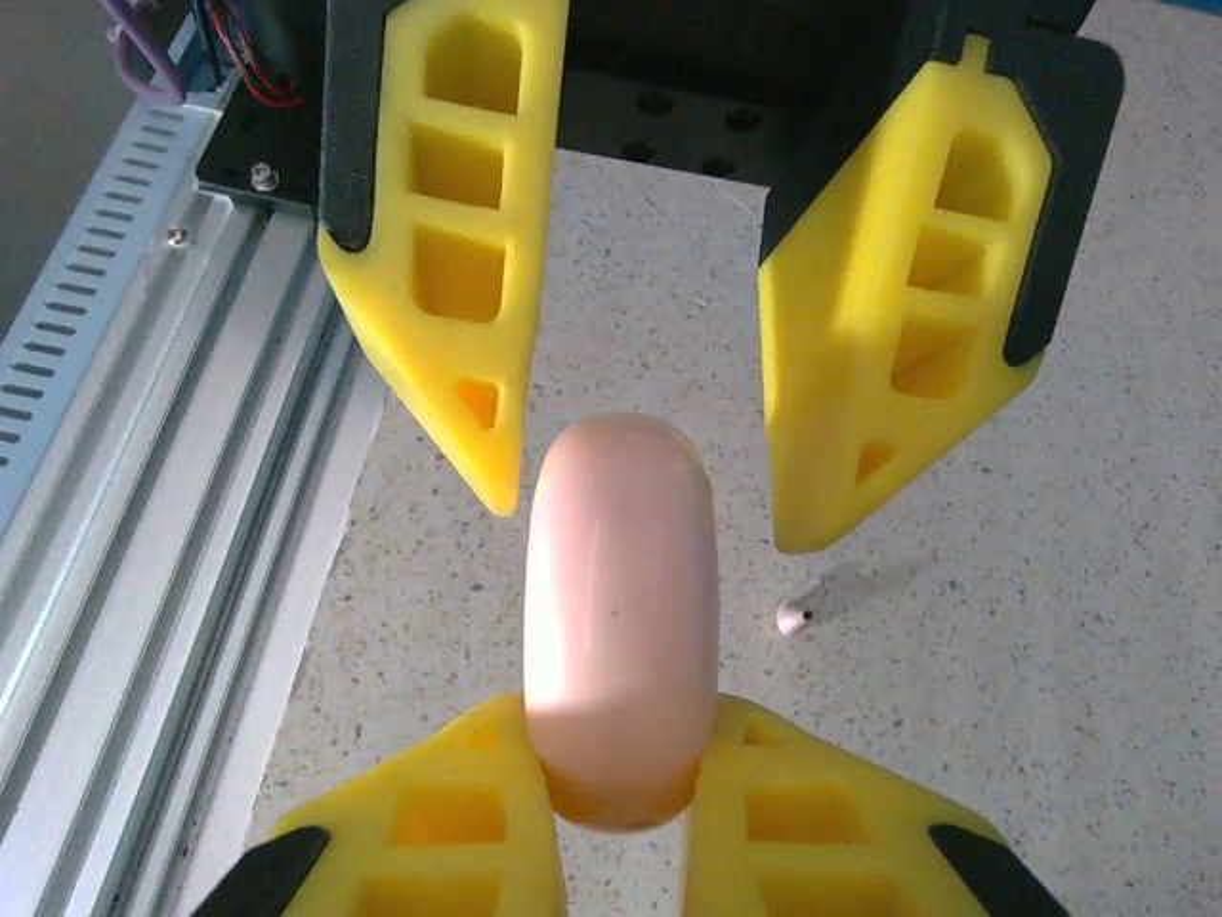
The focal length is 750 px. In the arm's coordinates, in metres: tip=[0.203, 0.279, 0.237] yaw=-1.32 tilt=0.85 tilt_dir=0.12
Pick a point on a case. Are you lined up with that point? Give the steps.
Case: pixel (615, 602)
Where the gripper would land if it went straight down: (624, 744)
Gap right in the image ≈ -0.004 m
Gap up in the image ≈ 0.012 m
Image right, in the arm's axes = (cos(yaw), sin(yaw)) = (cos(-1.32), sin(-1.32)) = (0.248, -0.969)
Image up, in the arm's axes = (-sin(yaw), cos(yaw)) = (0.969, 0.248)
Move = gap right × image right + gap up × image up = -0.004 × (0.248, -0.969) + 0.012 × (0.969, 0.248) = (0.011, 0.007) m
Goal = tip + move = (0.203, 0.279) + (0.011, 0.007) = (0.214, 0.286) m
Distance to move = √(0.011² + 0.007²) = 0.013 m
Lined up (within 0.02 m)? 0.013 < 0.02, so yes
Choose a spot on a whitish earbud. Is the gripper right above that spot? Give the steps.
Whitish earbud: pixel (800, 616)
Where the gripper would land if it went straight down: (624, 744)
Gap right in the image ≈ 0.110 m
Gap up in the image ≈ 0.056 m
Image right, in the arm's axes = (cos(yaw), sin(yaw)) = (cos(-1.32), sin(-1.32)) = (0.248, -0.969)
Image up, in the arm's axes = (-sin(yaw), cos(yaw)) = (0.969, 0.248)
Move = gap right × image right + gap up × image up = 0.110 × (0.248, -0.969) + 0.056 × (0.969, 0.248) = (0.082, -0.093) m
Goal = tip + move = (0.203, 0.279) + (0.082, -0.093) = (0.285, 0.186) m
Distance to move = √(0.082² + (-0.093)²) = 0.124 m
Lined up (within 0.02 m)? 0.124 ≥ 0.02, so no
